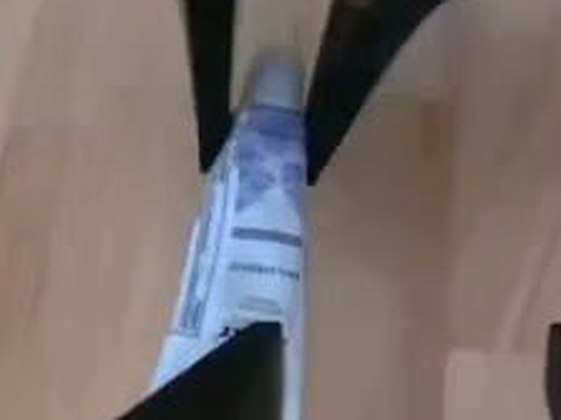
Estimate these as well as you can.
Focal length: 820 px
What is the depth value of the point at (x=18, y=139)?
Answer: 26.1 cm.
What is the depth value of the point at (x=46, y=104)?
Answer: 26.4 cm.
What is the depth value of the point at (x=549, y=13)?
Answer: 26.0 cm.
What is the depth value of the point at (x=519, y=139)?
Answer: 24.7 cm.
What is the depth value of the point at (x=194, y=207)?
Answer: 24.9 cm.
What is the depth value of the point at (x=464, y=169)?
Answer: 24.6 cm.
